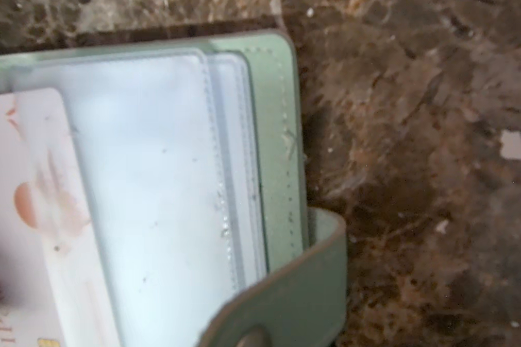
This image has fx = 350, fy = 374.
[request] With pixel x growing to the right, is the gripper's x-coordinate smaller or larger than the pink blossom-printed credit card at (16, 210)'s in the camera image?
[reply] larger
[request] If this photo were mirrored left-to-right, would the pink blossom-printed credit card at (16, 210) appear on the right or left of the snap strap at (272, 333)?
[reply] right
[request] Judging sizes from this photo as if everything were the same distance away, would you overestimate or underestimate the size of the pink blossom-printed credit card at (16, 210) relative to the snap strap at (272, 333)?
[reply] underestimate
